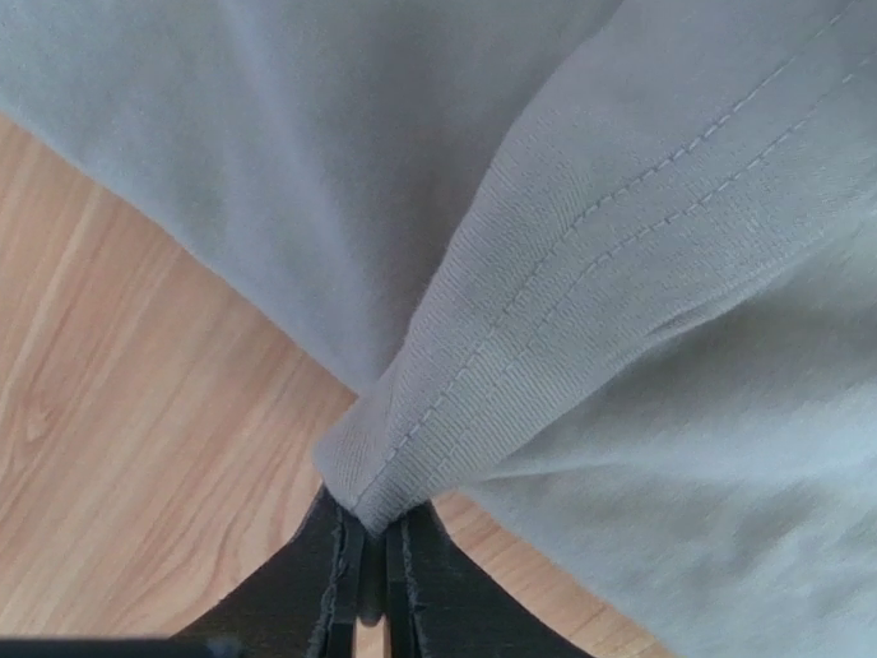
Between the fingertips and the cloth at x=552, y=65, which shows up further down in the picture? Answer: the fingertips
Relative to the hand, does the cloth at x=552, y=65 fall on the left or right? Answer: right
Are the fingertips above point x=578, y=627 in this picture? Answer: yes
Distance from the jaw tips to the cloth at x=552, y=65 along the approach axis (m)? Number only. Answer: 0.055
